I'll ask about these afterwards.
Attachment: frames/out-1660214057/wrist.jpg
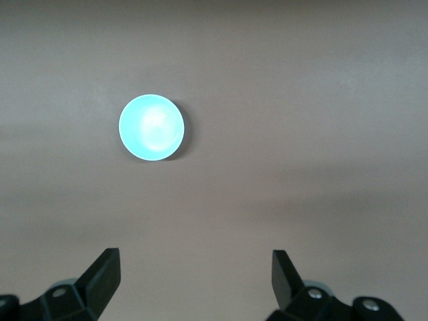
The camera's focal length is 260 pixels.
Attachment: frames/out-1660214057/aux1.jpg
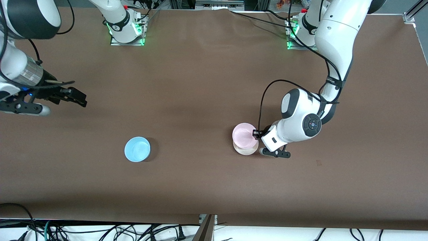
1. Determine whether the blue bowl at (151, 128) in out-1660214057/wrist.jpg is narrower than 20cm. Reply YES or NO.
YES
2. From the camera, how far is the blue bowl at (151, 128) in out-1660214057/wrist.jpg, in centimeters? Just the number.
50.9
